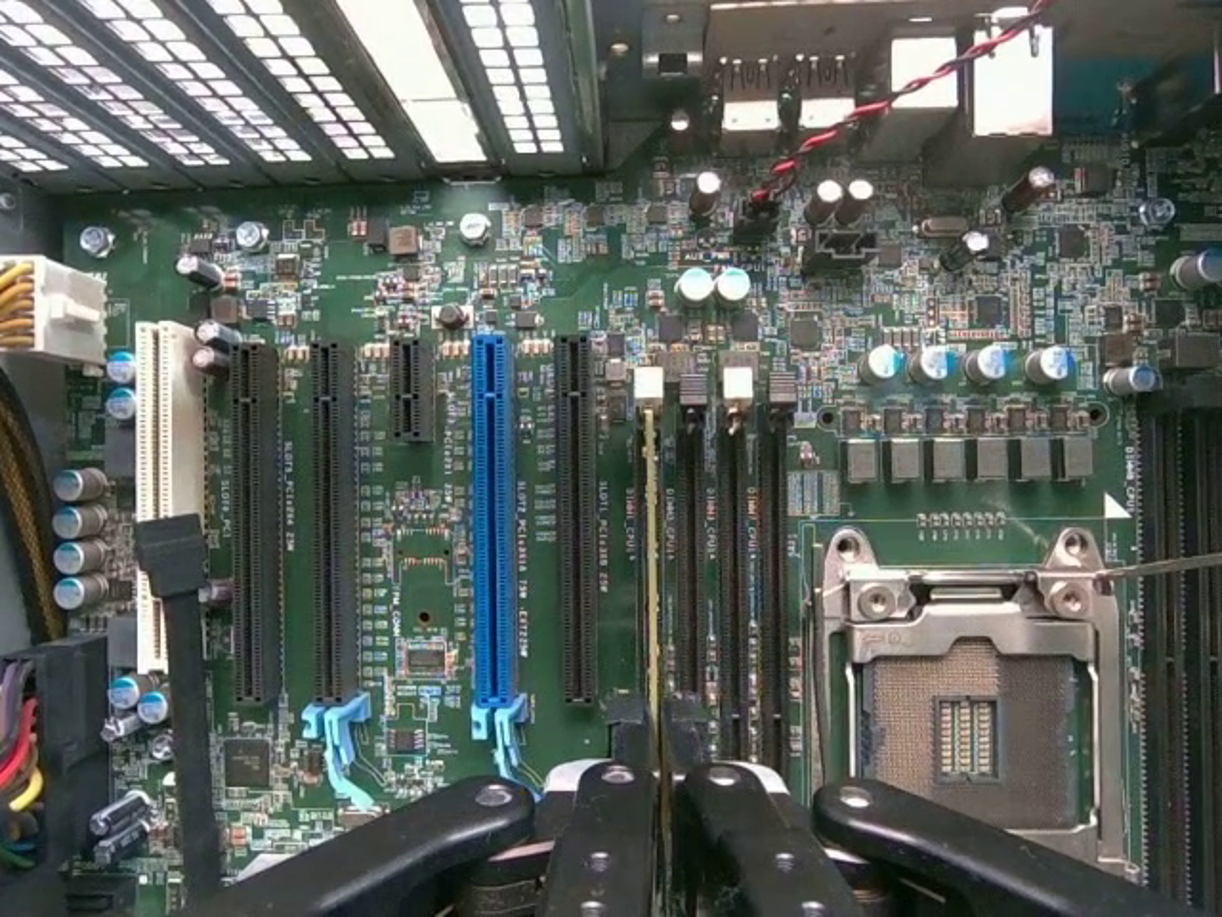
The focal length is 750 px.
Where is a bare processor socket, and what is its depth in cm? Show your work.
Position in the image: (967, 717)
Edge pixels: (814, 700), (1121, 700)
Size in pixels = 1121 − 814 = 307 px
Actual size ≈ 7.6 cm
Depth = focal length × actual size ÷ size in pixels = 750 × 7.6 ÷ 307 = 18.6 cm
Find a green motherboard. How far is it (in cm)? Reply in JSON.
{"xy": [440, 287], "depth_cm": 19.3}
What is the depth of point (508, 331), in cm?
19.2
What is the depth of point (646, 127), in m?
0.190
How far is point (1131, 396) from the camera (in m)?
0.185
